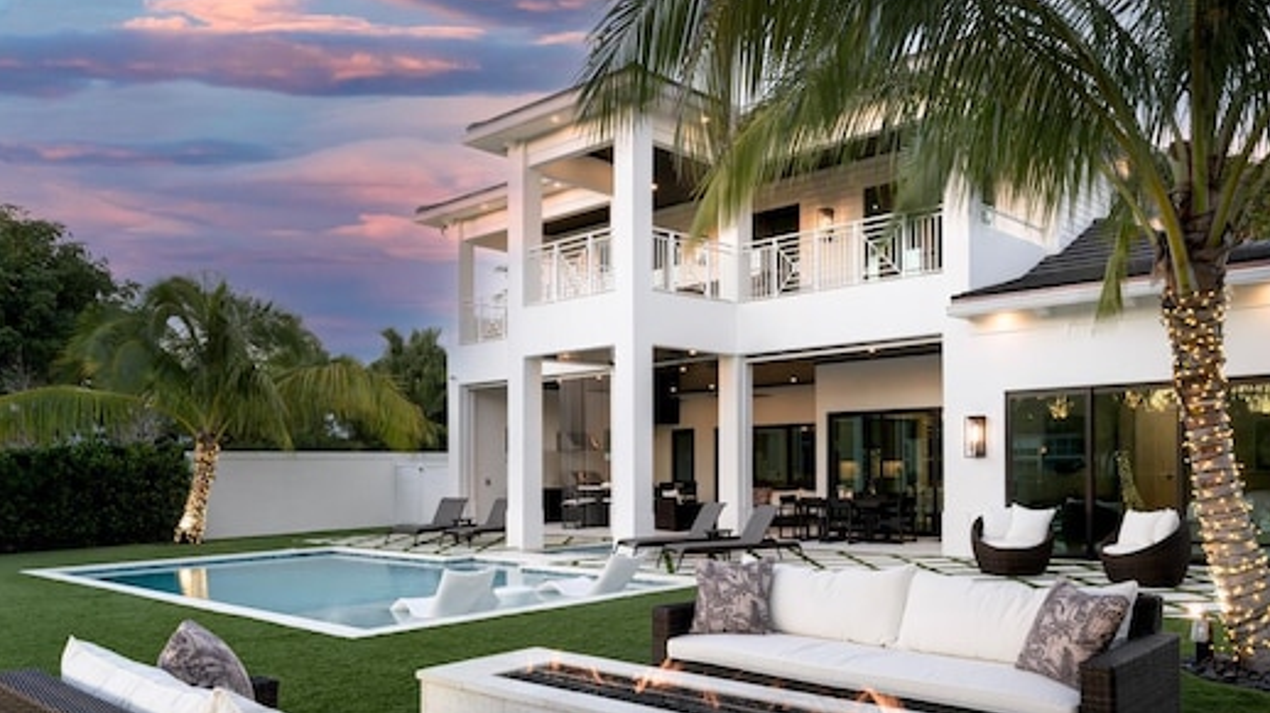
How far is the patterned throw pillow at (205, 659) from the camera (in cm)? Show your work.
Opposite edges: (165, 642), (254, 696)
True size ≈ 35.4 cm
Apparent size = √((254 - 165)² + (696 - 642)²) = 104 px
Focal length ≈ 1010 px
Distance = focal length · true size / apparent size = 1010 · 35.4 / 104 = 343.8 cm
